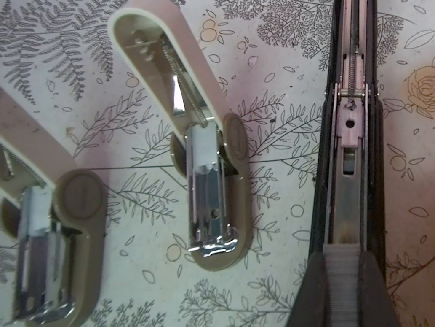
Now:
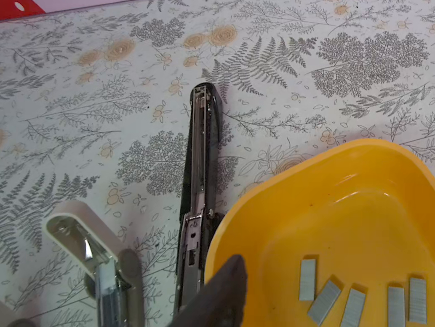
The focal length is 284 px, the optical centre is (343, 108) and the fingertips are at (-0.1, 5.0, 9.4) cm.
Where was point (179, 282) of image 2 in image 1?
[327, 197]
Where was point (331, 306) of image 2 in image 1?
out of view
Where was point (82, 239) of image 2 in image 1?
[170, 76]
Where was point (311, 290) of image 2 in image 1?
out of view
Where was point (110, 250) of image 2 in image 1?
[212, 108]
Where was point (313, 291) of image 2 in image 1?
out of view
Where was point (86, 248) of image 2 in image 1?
[176, 93]
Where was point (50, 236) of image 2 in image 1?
[126, 58]
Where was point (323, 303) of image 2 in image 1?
out of view
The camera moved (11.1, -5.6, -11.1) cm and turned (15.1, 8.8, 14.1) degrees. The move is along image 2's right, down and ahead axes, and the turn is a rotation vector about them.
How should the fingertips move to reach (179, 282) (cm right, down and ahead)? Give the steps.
In image 1: (327, 197)
Lens distortion: small
Without the rotation = (327, 197) rotated by (-15.1, -8.8, -14.1) degrees = (314, 298)
Parallax in x = 314 − 179 = 135 px
Pixels from centre = 314 − 343 = -29 px
Depth = (focal length × move right − pixels from centre × move ahead) / parallax = (284 × 11.1 − (-29) × (-11.1)) / 135 = (3152.4 − 321.9) / 135 = 2830.5 / 135 = 21.0 cm
Right of the camera ≈ -12.2 cm
Down from the camera ≈ 12.1 cm
Offset = (right, down, depth) − fingertips = (-12.2, 12.1, 21.0) − (-0.1, 5.0, 9.4) = (-12.1, 7.1, 11.6) cm
Between the fingers? no
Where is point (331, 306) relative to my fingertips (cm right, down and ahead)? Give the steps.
In image 1: out of view, so can't triangulate
Depth ≈ 21.2 cm
Right of the camera ≈ -0.9 cm
Down from the camera ≈ 13.9 cm
Offset = (right, down, depth) − fingertips = (-0.9, 13.9, 21.2) − (-0.1, 5.0, 9.4) = (-0.8, 8.9, 11.8) cm
Between the fingers? no
